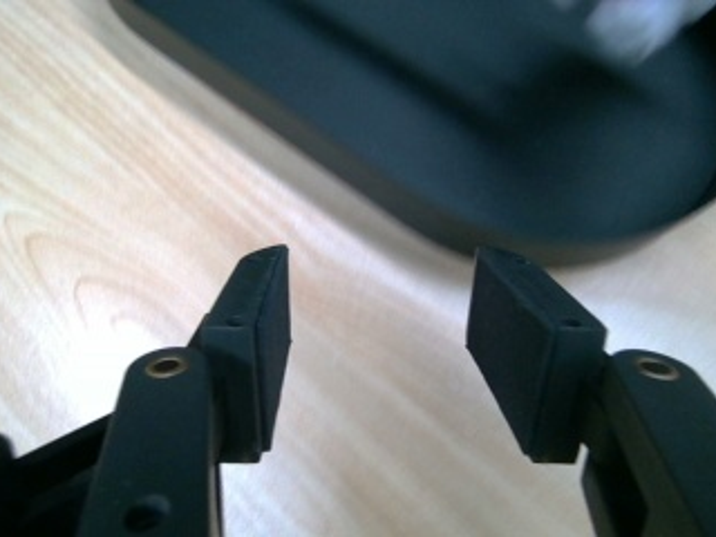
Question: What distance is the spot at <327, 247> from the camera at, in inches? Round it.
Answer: 7 inches

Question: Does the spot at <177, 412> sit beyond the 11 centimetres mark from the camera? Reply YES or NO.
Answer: NO

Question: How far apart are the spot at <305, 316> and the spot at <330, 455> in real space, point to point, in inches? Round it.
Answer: 2 inches

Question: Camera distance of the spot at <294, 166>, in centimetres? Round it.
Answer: 19 centimetres

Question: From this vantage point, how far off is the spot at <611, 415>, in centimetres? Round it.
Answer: 7 centimetres

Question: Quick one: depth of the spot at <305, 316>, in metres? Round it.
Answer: 0.17 metres

